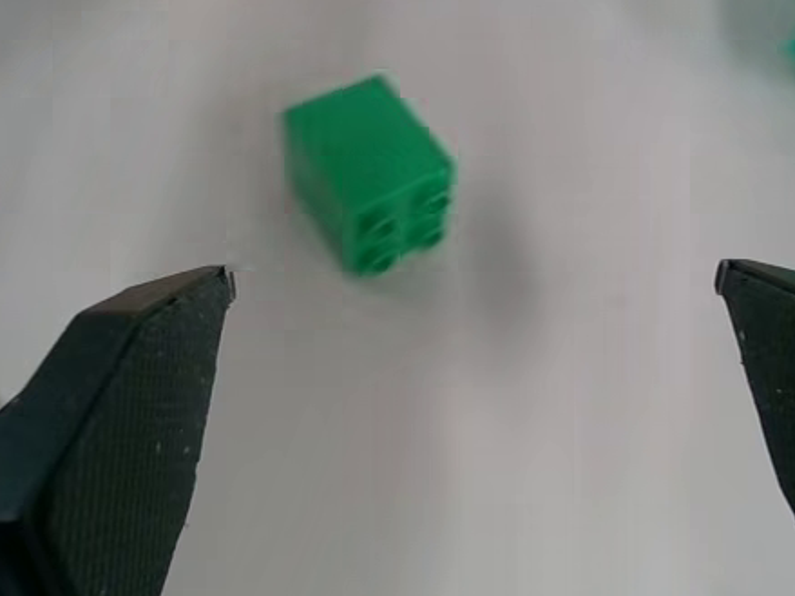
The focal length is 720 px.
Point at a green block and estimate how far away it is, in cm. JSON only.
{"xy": [372, 174], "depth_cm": 17.6}
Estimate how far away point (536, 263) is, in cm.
20.4
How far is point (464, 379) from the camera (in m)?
0.182
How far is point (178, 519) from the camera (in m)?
0.080
